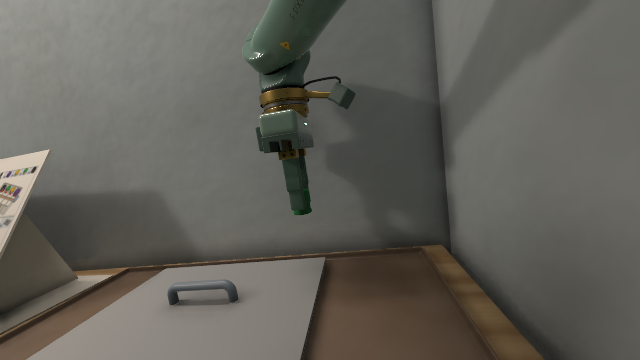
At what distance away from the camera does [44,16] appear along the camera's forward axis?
0.46 meters

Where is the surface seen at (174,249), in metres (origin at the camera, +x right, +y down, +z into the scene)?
(-0.314, 0.150, 0.496)

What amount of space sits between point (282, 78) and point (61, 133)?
1.792 feet

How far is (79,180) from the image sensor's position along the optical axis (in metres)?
0.51

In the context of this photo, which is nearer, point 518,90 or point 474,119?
point 518,90

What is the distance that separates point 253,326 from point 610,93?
341mm

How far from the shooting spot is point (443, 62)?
0.35 metres

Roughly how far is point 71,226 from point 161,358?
0.52m

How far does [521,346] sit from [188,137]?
1.816 ft

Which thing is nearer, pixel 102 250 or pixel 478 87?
pixel 478 87

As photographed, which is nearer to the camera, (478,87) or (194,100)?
(478,87)

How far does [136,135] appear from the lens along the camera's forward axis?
0.47 metres

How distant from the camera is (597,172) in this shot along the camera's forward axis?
0.474 feet

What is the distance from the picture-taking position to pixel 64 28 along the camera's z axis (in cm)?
45.8

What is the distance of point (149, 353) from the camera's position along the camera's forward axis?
236 millimetres

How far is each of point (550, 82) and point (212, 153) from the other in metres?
0.47

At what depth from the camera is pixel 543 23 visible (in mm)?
169

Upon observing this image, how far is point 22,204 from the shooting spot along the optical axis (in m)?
0.37

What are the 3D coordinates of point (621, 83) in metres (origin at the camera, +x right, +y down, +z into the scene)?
(0.165, -0.053, 0.126)

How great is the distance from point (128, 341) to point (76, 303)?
0.23 m

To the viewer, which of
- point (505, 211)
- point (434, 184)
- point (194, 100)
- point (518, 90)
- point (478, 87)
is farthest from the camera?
point (194, 100)

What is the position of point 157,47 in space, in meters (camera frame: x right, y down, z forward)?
(-0.308, -0.251, 0.436)

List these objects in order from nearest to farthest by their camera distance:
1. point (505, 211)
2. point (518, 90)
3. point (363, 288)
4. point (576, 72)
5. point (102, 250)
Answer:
point (576, 72), point (518, 90), point (505, 211), point (363, 288), point (102, 250)
